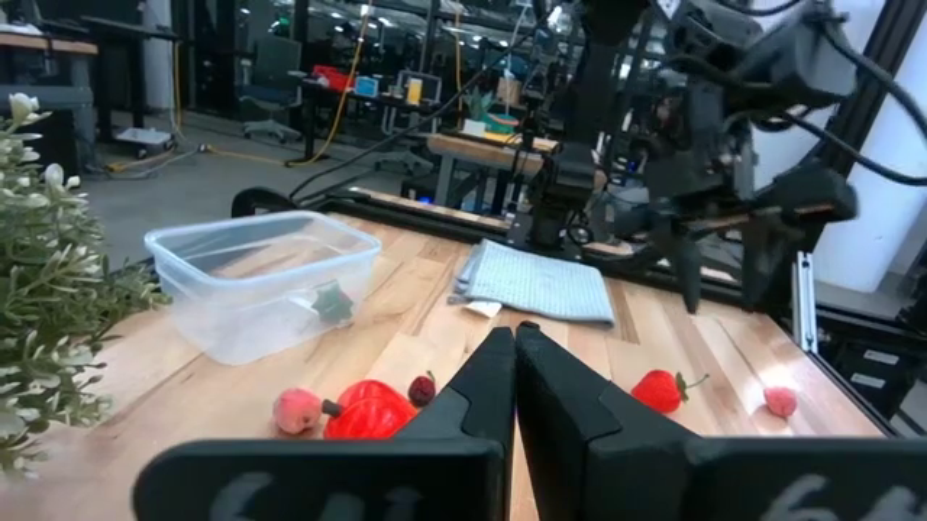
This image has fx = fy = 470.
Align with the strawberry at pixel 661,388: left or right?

Right, that's it.

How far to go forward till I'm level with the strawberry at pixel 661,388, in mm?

Approx. 264 mm.

